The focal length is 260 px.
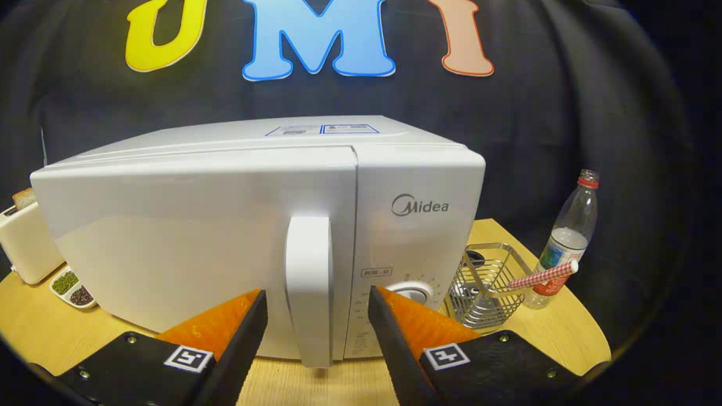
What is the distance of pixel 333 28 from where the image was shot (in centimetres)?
44.6

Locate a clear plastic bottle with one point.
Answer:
(568,232)

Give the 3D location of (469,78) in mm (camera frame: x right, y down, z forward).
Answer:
(284, -341, 526)

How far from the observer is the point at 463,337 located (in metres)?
0.087

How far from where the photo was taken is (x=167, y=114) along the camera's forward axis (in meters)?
0.451

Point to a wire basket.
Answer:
(488, 287)

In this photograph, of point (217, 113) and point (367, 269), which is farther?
point (217, 113)

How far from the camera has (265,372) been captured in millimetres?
180

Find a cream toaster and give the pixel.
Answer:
(25, 240)

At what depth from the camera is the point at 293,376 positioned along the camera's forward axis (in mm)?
181

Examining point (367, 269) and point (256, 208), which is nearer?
point (256, 208)

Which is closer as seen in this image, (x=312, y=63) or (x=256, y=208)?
(x=256, y=208)

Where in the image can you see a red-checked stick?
(540, 277)

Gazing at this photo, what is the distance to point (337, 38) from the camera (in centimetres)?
46.1

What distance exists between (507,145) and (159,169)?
0.692 meters

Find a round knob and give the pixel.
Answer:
(411,293)

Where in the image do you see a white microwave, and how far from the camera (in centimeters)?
(219, 227), 11.6 centimeters

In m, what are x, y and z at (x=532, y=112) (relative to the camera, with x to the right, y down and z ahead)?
(0.468, -0.256, 0.529)

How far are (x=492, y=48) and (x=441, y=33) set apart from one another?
0.150m

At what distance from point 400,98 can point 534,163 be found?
0.412m

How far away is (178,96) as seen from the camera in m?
0.442

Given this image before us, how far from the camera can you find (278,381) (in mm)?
173

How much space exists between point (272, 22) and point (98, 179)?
0.552 meters
